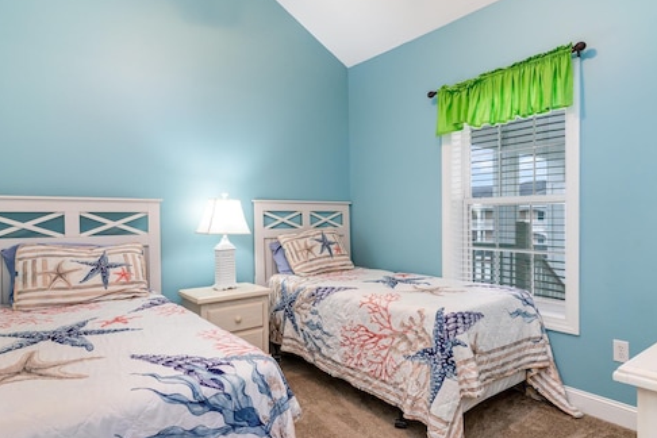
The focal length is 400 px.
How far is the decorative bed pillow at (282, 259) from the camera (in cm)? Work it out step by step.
Endpoints: (272, 241), (286, 274)
Physical size ≈ 28.7 cm
Apparent size = sqrt((286 - 272)^2 + (274 - 241)^2) = 36 px
Depth = focal length * physical size / apparent size = 400 * 28.7 / 36 = 318.9 cm
